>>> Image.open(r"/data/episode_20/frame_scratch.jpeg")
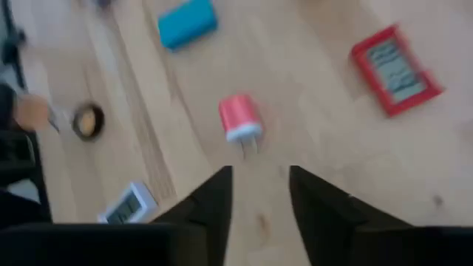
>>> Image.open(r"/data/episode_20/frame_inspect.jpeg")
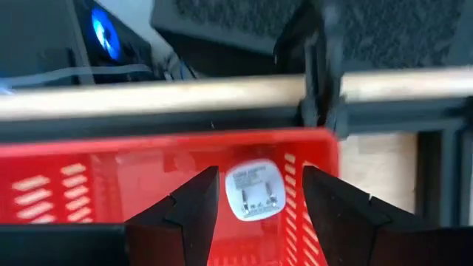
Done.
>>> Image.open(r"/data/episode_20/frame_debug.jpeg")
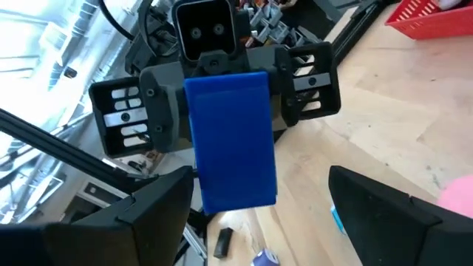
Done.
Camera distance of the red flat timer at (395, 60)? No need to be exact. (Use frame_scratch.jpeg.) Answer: Depth: 174 mm.
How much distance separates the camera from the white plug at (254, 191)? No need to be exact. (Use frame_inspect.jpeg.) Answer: Roughly 118 mm.
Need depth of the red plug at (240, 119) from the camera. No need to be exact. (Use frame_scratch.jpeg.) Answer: 193 mm, roughly.
